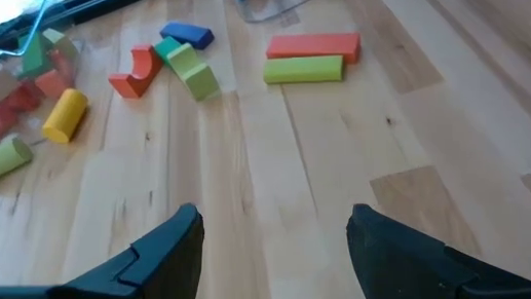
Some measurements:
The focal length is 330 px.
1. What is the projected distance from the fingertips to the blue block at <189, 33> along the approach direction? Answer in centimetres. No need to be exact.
34 centimetres from the fingertips.
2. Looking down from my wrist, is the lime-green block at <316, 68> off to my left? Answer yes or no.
No.
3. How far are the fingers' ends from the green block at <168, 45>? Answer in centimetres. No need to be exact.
35 centimetres from the fingertips.
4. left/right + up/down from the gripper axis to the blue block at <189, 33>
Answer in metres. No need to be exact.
Move 0.08 metres left and 0.07 metres up.
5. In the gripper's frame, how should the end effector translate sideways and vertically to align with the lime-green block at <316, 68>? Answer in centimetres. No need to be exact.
You'd move 6 centimetres right and 3 centimetres up.
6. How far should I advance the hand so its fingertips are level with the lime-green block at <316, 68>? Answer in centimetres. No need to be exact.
Estimated 23 centimetres.
